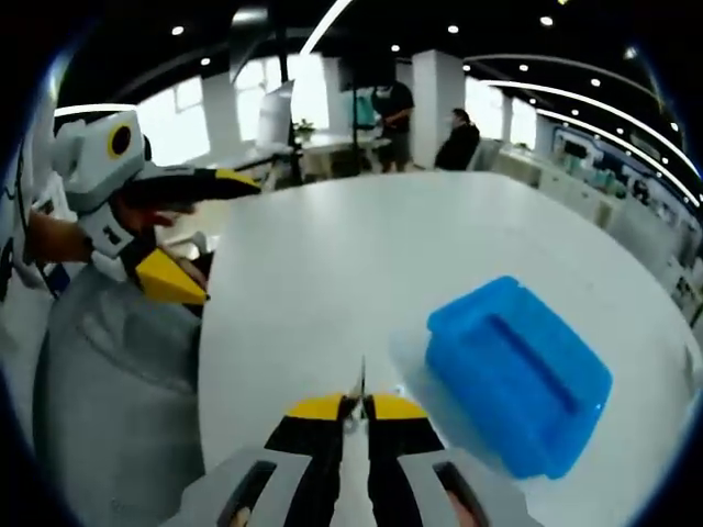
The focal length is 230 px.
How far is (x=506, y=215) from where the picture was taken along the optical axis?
18.69 inches

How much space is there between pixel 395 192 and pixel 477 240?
28.2 centimetres

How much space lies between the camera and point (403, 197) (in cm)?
54.7

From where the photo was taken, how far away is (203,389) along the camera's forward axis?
0.178m

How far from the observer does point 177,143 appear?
9.420 ft

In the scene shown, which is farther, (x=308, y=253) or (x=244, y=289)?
(x=308, y=253)

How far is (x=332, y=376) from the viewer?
0.197 meters

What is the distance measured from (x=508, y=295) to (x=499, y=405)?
130 mm

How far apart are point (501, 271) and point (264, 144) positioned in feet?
2.885

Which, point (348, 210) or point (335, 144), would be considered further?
point (335, 144)

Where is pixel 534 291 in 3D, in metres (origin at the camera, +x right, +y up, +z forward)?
(0.263, -0.016, 0.267)

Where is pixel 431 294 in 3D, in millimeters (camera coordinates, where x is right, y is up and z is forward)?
(94, -17, 275)

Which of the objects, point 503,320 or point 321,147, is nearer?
point 503,320

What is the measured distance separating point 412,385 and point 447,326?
0.061 metres

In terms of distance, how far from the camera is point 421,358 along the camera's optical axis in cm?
20.7

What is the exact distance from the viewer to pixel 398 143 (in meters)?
2.156

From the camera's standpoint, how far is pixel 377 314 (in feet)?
0.834

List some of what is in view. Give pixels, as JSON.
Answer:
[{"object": "tweezers", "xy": [363, 381]}]
